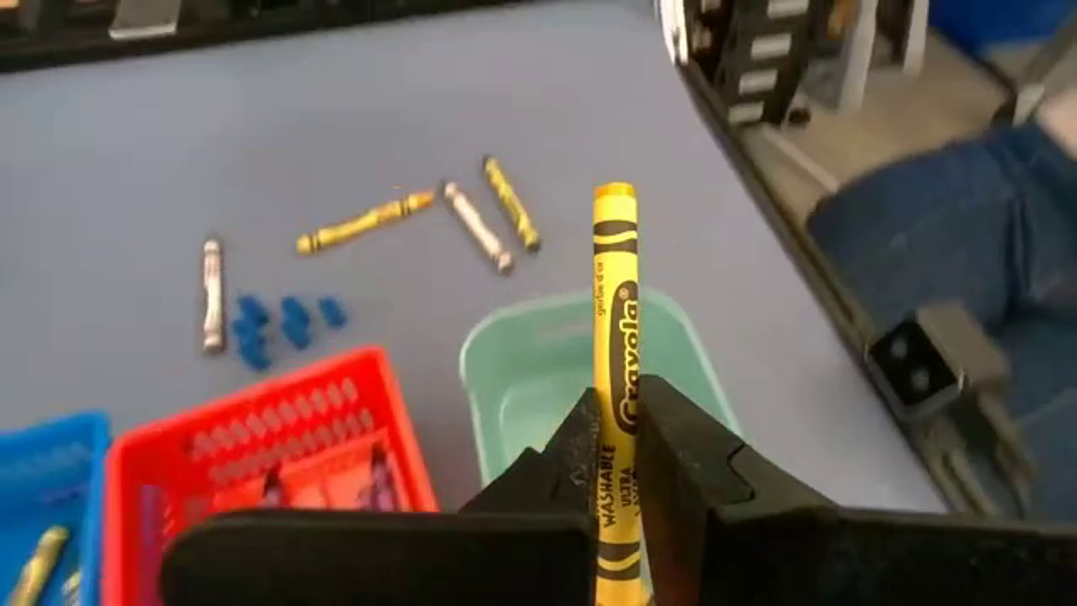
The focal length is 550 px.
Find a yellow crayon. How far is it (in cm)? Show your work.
Position in the image: (334, 234)
Endpoints: (296, 249), (433, 196)
Size in pixels = sqrt((433 - 296)^2 + (249 - 196)^2) = 147 px
True size: about 9.1 cm
Depth = focal length * true size / size in pixels = 550 * 9.1 / 147 = 34.0 cm
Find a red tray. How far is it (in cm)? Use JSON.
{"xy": [300, 421], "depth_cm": 24.7}
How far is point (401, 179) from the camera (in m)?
0.373
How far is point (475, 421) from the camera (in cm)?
23.7
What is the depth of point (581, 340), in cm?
27.2
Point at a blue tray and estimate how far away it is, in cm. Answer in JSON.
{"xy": [51, 453], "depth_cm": 22.4}
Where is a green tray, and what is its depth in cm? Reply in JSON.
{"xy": [525, 354], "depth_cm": 26.7}
